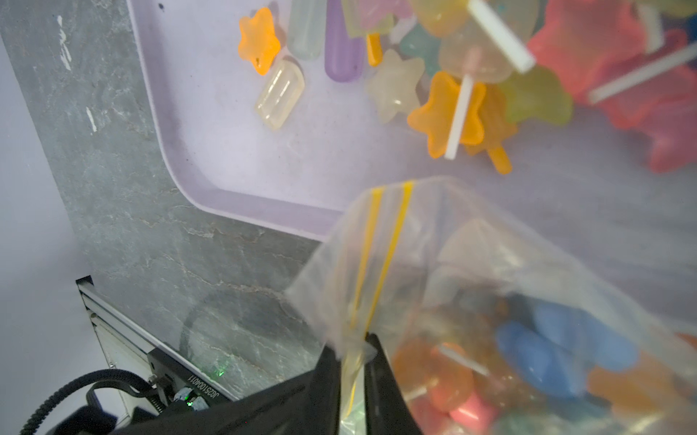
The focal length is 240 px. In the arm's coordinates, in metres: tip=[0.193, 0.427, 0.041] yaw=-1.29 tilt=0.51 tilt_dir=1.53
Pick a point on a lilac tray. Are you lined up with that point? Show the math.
Lilac tray: pixel (281, 180)
Going straight down, the gripper lands at: (378, 307)
Offset right in the image ≈ -0.053 m
Offset up in the image ≈ 0.054 m
Image right, in the arm's axes = (cos(yaw), sin(yaw)) = (cos(-1.29), sin(-1.29)) = (0.277, -0.961)
Image up, in the arm's axes = (-sin(yaw), cos(yaw)) = (0.961, 0.277)
Move = offset right * image right + offset up * image up = -0.053 * (0.277, -0.961) + 0.054 * (0.961, 0.277) = (0.037, 0.066) m
Goal = tip + move = (0.193, 0.427) + (0.037, 0.066) = (0.230, 0.493) m
Length of the move = sqrt(0.037^2 + 0.066^2) = 0.076 m
Lined up (within 0.02 m)? 0.076 >= 0.02, so no
